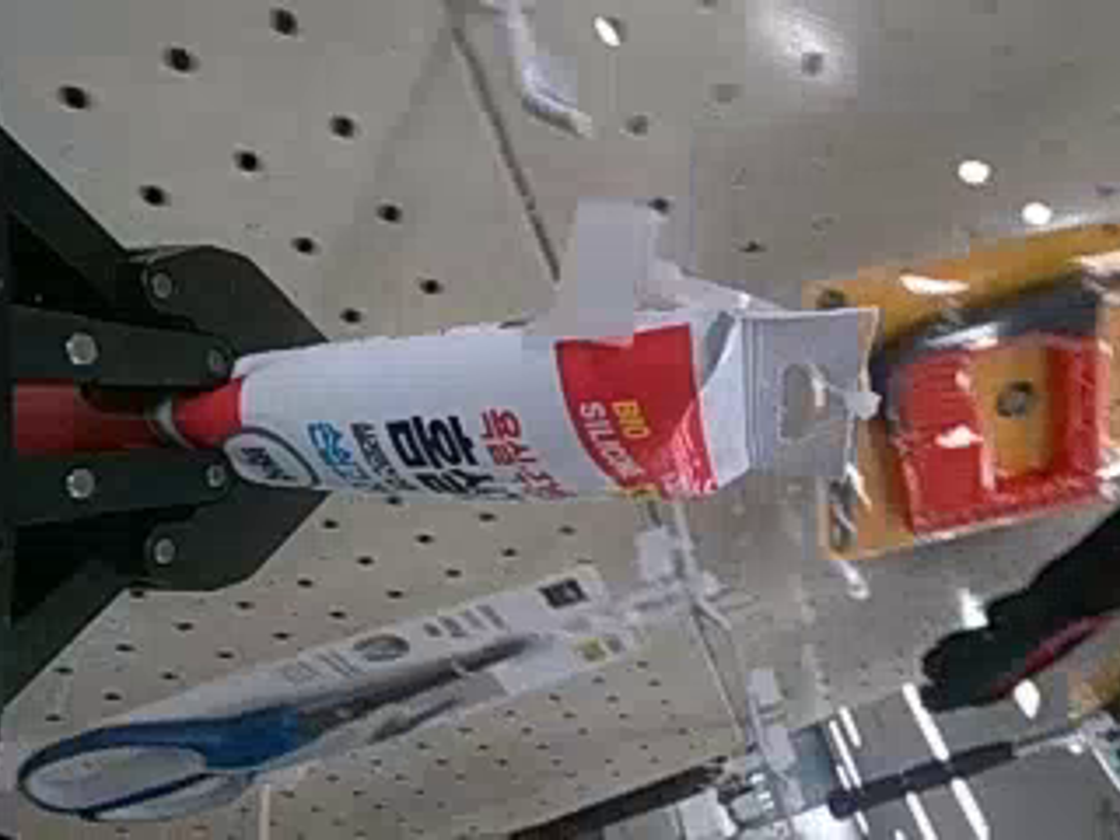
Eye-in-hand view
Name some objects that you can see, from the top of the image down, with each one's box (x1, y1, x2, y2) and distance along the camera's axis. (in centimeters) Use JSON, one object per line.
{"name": "metal pegboard hook", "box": [476, 0, 595, 140], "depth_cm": 22.2}
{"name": "blue handled scissors", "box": [18, 637, 539, 822], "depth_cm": 25.5}

